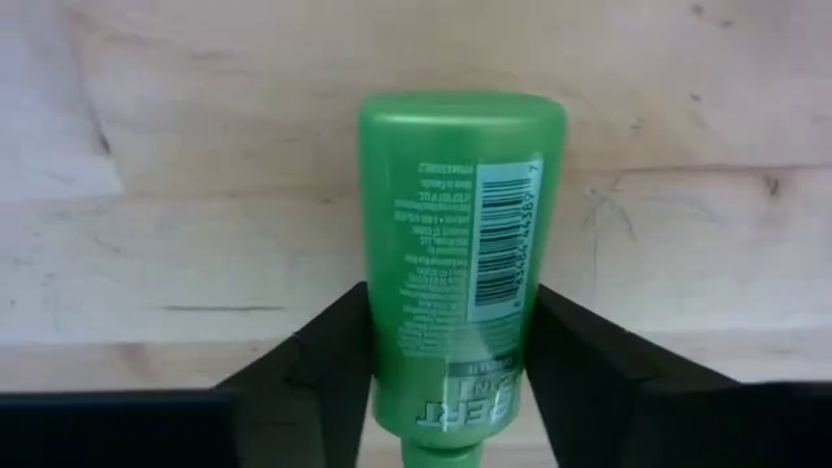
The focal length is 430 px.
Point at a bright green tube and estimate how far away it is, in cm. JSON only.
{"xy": [460, 150], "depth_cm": 6.9}
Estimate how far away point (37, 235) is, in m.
0.11
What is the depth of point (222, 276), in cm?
11.3
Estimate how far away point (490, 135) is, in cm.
6.8
